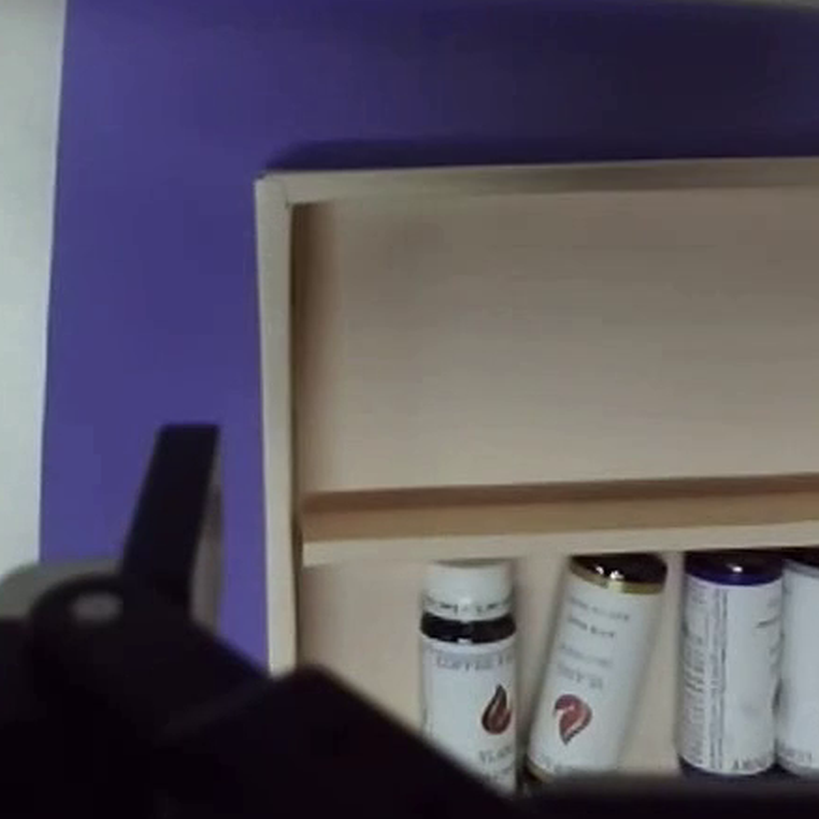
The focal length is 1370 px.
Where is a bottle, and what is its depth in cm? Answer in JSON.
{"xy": [470, 588], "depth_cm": 33.4}
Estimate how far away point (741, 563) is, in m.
0.338
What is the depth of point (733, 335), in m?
0.346
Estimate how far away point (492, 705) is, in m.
0.335
